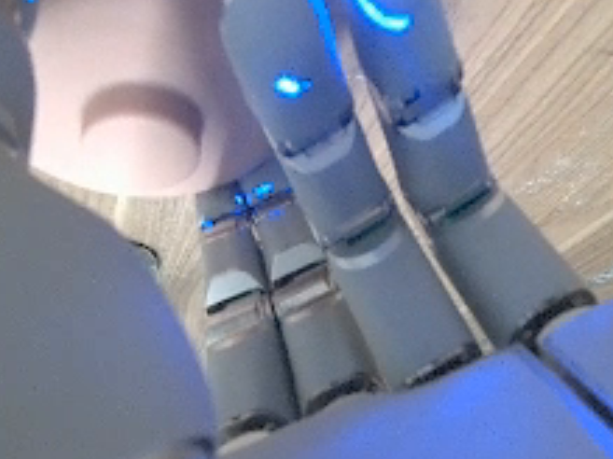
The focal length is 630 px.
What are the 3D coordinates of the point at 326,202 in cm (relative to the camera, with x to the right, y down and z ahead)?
(0.4, -0.4, 11.6)

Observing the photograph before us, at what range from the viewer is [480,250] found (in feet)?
0.362

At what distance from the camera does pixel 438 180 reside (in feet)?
0.382

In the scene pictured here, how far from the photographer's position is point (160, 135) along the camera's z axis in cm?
12.9

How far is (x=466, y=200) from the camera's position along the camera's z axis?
118 mm

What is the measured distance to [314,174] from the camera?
0.114 m

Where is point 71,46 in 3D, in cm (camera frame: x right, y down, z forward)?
(-4.4, -3.2, 12.1)

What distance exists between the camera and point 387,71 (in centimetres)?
10.8

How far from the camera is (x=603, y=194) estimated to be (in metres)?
0.343

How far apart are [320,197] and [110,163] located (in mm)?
47

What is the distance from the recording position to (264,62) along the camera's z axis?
0.102m

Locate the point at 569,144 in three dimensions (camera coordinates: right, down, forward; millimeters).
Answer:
(124, -36, 290)

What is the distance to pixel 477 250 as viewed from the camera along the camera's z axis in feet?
0.364
